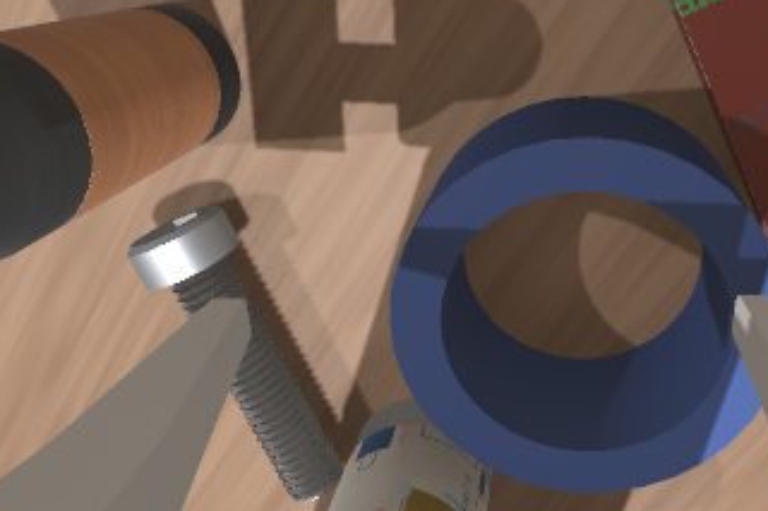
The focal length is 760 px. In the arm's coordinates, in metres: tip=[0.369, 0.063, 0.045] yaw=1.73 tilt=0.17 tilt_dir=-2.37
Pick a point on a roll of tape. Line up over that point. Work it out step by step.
Roll of tape: pixel (582, 399)
Where the gripper would land: (515, 194)
Offset right in the image ≈ 0.022 m
Offset up in the image ≈ -0.058 m
Image right, in the arm's axes = (cos(yaw), sin(yaw)) = (cos(1.73), sin(1.73)) = (-0.159, 0.987)
Image up, in the arm's axes = (-sin(yaw), cos(yaw)) = (-0.987, -0.159)
Move = offset right · image right + offset up · image up = 0.022 · (-0.159, 0.987) + (-0.058) · (-0.987, -0.159) = (0.054, 0.031) m
New position = tip + move = (0.369, 0.063) + (0.054, 0.031) = (0.423, 0.094) m
Length of the move = √(0.054² + 0.031²) = 0.062 m
Lined up to begin with (within 0.02 m)? 0.062 ≥ 0.02, so no
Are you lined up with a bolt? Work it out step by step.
Bolt: pixel (260, 365)
Where the gripper would land: (515, 194)
Offset right in the image ≈ -0.081 m
Offset up in the image ≈ -0.054 m
Image right, in the arm's axes = (cos(yaw), sin(yaw)) = (cos(1.73), sin(1.73)) = (-0.159, 0.987)
Image up, in the arm's axes = (-sin(yaw), cos(yaw)) = (-0.987, -0.159)
Move = offset right · image right + offset up · image up = -0.081 · (-0.159, 0.987) + (-0.054) · (-0.987, -0.159) = (0.066, -0.071) m
New position = tip + move = (0.369, 0.063) + (0.066, -0.071) = (0.435, -0.008) m
Length of the move = √(0.066² + (-0.071)²) = 0.097 m
Lined up (within 0.02 m)? 0.097 ≥ 0.02, so no
